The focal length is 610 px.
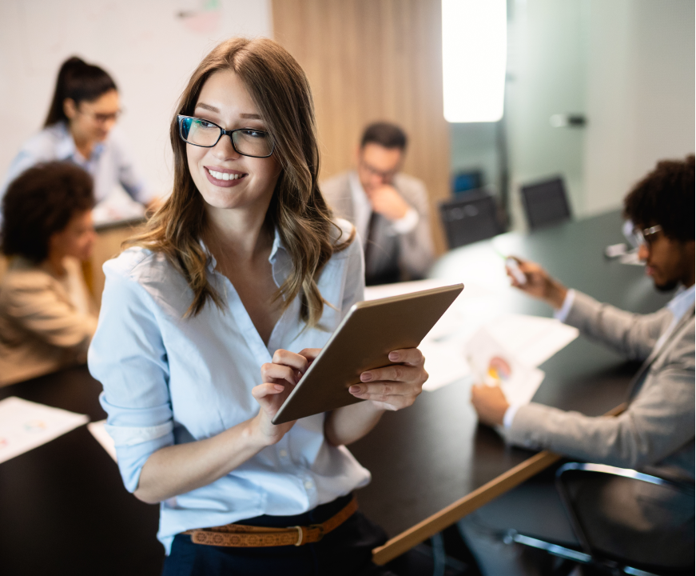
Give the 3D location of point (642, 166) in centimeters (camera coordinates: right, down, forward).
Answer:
(102, -42, 211)

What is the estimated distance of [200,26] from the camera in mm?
3908

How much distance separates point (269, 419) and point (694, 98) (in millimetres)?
1565

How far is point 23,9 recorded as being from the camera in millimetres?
3242

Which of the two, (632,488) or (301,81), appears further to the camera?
(632,488)

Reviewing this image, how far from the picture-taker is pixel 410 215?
3.19 m

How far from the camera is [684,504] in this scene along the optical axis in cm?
136

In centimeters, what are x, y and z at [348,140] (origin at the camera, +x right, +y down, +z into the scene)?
(1, -117, 485)

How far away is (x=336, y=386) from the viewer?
32.9 inches

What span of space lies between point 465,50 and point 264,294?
525cm

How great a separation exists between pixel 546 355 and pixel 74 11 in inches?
125

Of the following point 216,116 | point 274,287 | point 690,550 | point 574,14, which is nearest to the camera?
point 216,116

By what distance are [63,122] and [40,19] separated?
0.61 meters

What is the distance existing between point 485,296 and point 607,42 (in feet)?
3.40

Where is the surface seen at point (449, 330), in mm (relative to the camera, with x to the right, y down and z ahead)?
(341, 141, 2049)

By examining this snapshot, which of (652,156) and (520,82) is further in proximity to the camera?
(520,82)

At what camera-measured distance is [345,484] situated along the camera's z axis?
111 cm

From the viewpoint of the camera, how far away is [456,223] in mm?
3289

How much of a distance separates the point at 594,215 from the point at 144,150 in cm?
281

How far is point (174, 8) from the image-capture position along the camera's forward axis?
380 cm

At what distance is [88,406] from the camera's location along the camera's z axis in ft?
5.34

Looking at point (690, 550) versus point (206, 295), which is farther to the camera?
point (690, 550)

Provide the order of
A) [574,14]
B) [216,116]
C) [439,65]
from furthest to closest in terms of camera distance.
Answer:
[439,65]
[574,14]
[216,116]
